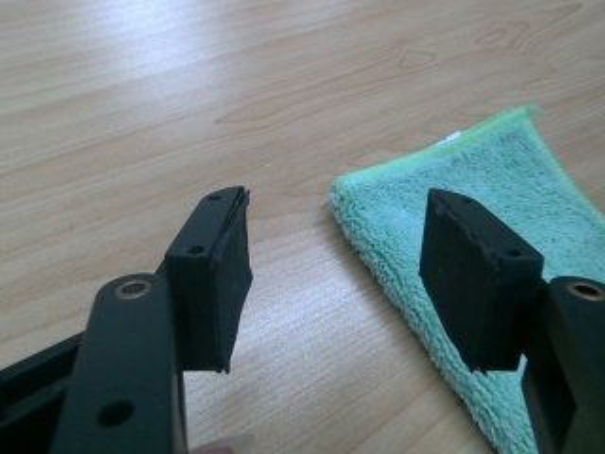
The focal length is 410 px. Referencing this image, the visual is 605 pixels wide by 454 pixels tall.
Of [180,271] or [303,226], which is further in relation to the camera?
[303,226]

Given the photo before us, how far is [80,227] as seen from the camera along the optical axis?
0.572ft

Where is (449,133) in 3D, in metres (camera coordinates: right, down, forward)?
(0.084, -0.053, 0.233)

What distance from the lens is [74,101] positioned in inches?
8.26

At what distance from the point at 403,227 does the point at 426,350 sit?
51 millimetres

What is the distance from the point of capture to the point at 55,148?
0.194 meters

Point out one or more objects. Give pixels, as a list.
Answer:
- towel [537, 243]

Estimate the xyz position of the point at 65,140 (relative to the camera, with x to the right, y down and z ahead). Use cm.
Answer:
(-11.3, -4.1, 19.6)

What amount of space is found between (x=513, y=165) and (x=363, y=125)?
0.264 feet

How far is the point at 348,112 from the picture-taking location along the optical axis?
0.756 ft

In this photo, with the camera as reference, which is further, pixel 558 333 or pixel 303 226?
pixel 303 226

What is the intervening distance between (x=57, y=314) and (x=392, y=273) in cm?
13.0

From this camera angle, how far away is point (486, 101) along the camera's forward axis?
0.252 metres

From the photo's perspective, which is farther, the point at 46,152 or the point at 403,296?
the point at 46,152

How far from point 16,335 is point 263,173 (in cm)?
11.9

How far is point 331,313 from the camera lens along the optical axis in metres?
0.169

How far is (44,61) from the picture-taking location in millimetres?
221

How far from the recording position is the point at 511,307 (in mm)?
73
